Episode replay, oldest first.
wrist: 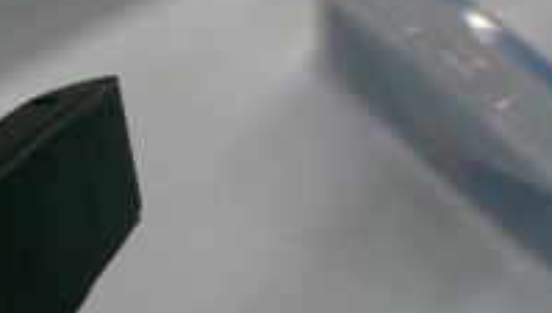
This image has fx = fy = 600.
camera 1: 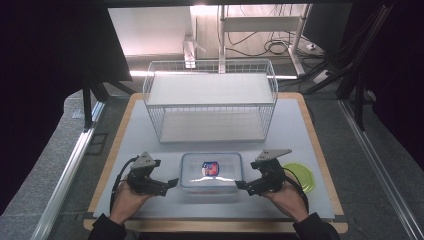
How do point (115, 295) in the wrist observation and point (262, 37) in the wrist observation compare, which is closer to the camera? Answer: Point (115, 295) in the wrist observation
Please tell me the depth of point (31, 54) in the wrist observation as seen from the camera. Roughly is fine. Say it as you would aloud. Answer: Twenty centimetres
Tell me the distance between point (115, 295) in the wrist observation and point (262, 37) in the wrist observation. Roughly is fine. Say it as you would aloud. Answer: Nine centimetres
